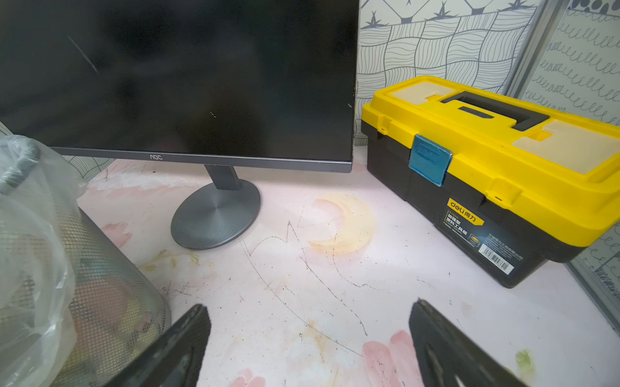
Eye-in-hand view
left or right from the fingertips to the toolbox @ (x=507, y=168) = right
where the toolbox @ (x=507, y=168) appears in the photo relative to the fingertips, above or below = above
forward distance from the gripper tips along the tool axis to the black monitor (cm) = 21
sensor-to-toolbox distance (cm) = 25
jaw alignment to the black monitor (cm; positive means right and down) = (-10, -8)
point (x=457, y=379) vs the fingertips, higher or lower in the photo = lower
